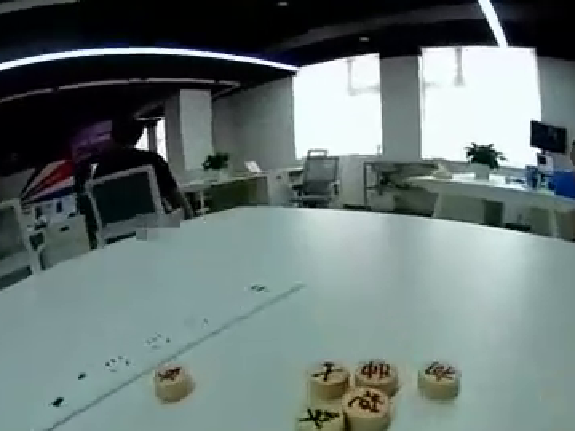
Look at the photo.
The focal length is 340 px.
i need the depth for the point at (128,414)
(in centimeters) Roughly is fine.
Approximately 17 centimeters.
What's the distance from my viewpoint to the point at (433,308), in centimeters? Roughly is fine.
The depth is 28 centimeters.
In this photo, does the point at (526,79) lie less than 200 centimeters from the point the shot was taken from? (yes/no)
No.
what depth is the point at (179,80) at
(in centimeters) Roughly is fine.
The depth is 556 centimeters.
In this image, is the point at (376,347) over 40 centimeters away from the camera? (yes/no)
No.
